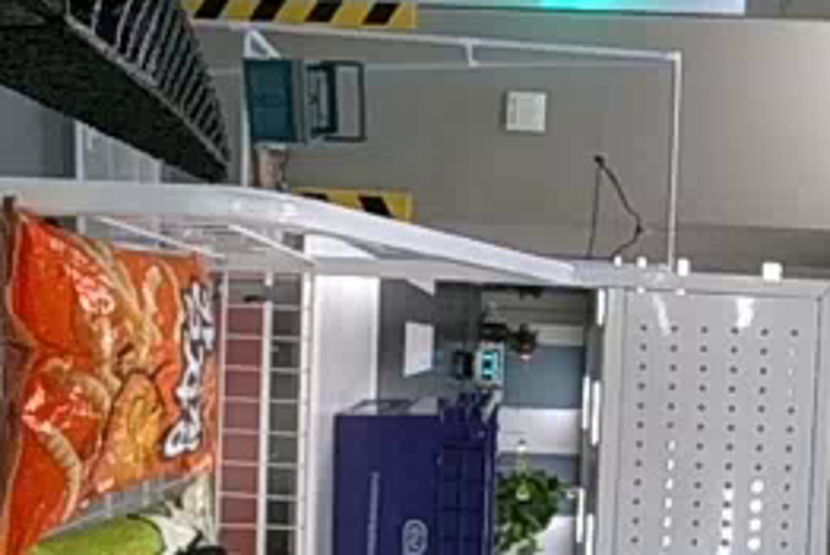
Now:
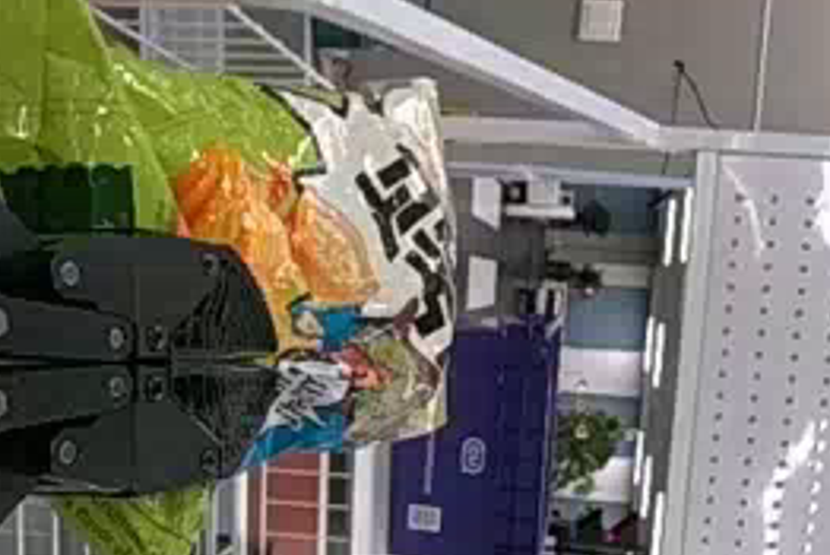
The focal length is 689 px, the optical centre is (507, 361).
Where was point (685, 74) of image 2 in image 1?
[605, 168]
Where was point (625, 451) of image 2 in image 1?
[567, 510]
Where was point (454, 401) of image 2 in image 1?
[392, 483]
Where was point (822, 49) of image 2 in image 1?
[727, 140]
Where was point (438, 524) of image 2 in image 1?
out of view
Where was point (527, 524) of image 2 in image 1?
out of view
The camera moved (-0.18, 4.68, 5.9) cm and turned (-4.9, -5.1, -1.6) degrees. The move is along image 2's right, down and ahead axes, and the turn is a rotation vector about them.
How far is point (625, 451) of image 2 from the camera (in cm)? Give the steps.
Match in image 1: (567, 510)
Lens distortion: small
With the camera's turn undone = (567, 510) rotated by (4.9, 5.1, 1.6) degrees = (625, 453)
Shift in y = 453 − 451 = 2 px, too small to triangulate
Estimated depth ≈ 881.7 cm
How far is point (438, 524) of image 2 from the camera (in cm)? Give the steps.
Match in image 1: out of view, so can't triangulate
Estimated depth ≈ 142.9 cm
